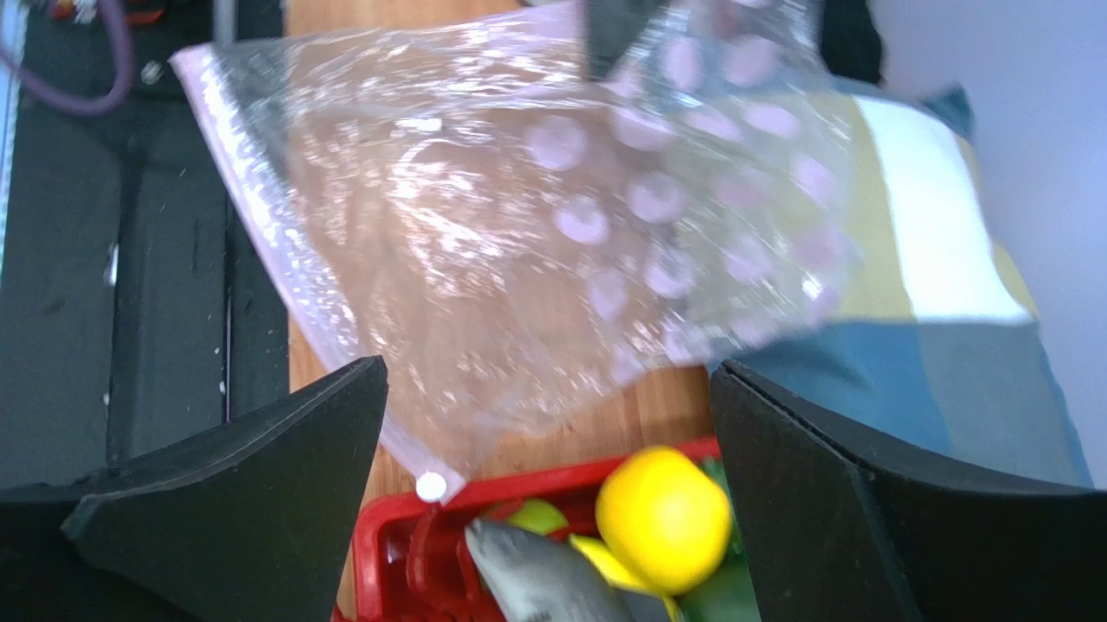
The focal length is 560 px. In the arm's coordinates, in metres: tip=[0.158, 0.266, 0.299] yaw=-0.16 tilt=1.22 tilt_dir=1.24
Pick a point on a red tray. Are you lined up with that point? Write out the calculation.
Red tray: pixel (390, 544)
Where the gripper would land, going straight down: (388, 440)
Gap right in the picture ~ -0.004 m
Gap up in the picture ~ -0.062 m
Picture right, in the arm's axes = (cos(yaw), sin(yaw)) = (cos(-0.16), sin(-0.16)) = (0.987, -0.159)
Picture up, in the arm's axes = (-sin(yaw), cos(yaw)) = (0.159, 0.987)
Move = gap right * picture right + gap up * picture up = -0.004 * (0.987, -0.159) + (-0.062) * (0.159, 0.987) = (-0.014, -0.061) m
Goal = tip + move = (0.158, 0.266) + (-0.014, -0.061) = (0.144, 0.205) m
Distance to move = sqrt((-0.014)**2 + (-0.061)**2) = 0.063 m
Lined up (within 0.02 m)? 0.063 >= 0.02, so no
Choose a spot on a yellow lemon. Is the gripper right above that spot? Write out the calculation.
Yellow lemon: pixel (663, 519)
Where the gripper would land, going straight down: (388, 440)
Gap right in the picture ~ 0.134 m
Gap up in the picture ~ -0.049 m
Picture right, in the arm's axes = (cos(yaw), sin(yaw)) = (cos(-0.16), sin(-0.16)) = (0.987, -0.159)
Picture up, in the arm's axes = (-sin(yaw), cos(yaw)) = (0.159, 0.987)
Move = gap right * picture right + gap up * picture up = 0.134 * (0.987, -0.159) + (-0.049) * (0.159, 0.987) = (0.124, -0.070) m
Goal = tip + move = (0.158, 0.266) + (0.124, -0.070) = (0.282, 0.196) m
Distance to move = sqrt(0.124**2 + (-0.070)**2) = 0.142 m
Lined up (within 0.02 m)? 0.142 >= 0.02, so no
